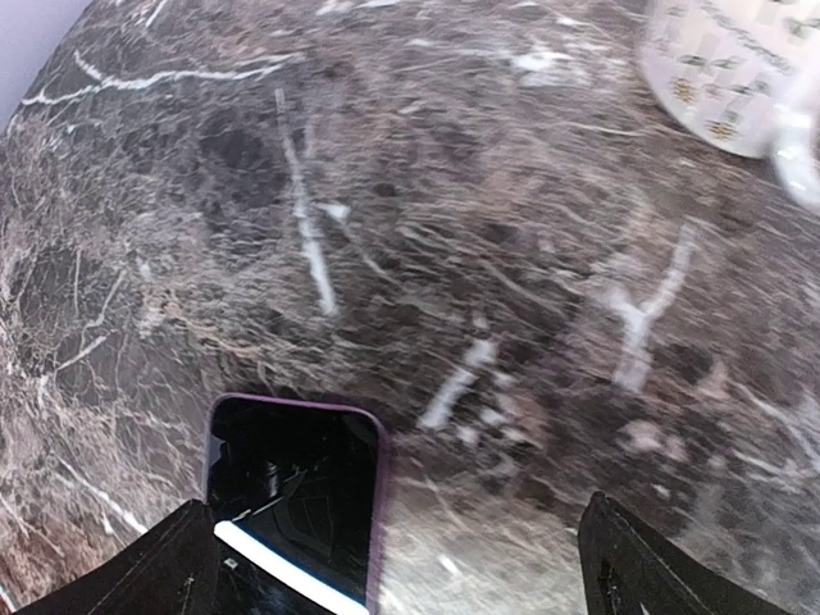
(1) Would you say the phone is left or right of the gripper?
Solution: Left.
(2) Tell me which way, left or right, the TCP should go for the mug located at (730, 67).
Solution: Right.
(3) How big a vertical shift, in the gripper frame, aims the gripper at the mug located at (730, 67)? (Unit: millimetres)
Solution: Up: 116 millimetres.
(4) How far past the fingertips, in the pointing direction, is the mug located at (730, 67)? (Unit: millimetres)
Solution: 66 millimetres.
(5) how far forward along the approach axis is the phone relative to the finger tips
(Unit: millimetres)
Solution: 50 millimetres.
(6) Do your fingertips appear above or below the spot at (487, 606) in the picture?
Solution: Above.
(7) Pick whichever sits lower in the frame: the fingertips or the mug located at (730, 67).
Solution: The fingertips.
